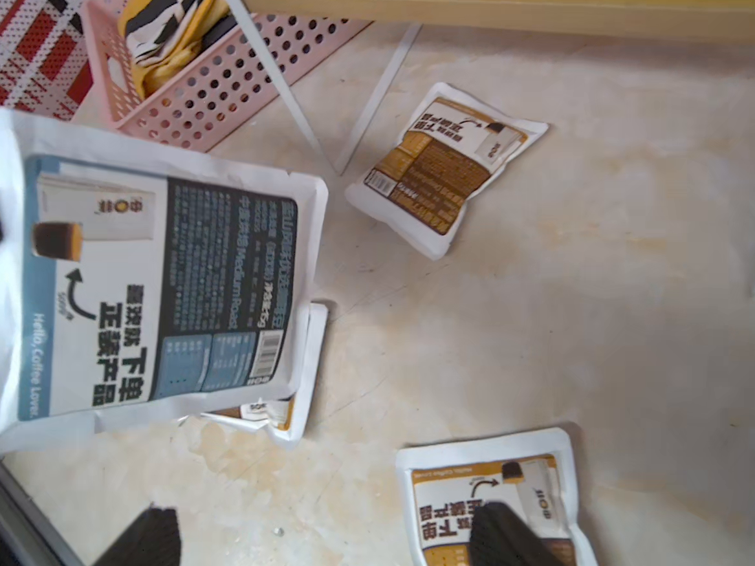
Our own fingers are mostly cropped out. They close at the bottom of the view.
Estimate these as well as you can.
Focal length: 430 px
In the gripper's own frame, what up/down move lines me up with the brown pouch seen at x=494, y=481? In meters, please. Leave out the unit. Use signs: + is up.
-0.108

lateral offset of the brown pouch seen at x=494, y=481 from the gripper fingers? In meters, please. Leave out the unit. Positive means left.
-0.096

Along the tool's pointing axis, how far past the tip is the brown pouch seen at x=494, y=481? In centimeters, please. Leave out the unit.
11.1

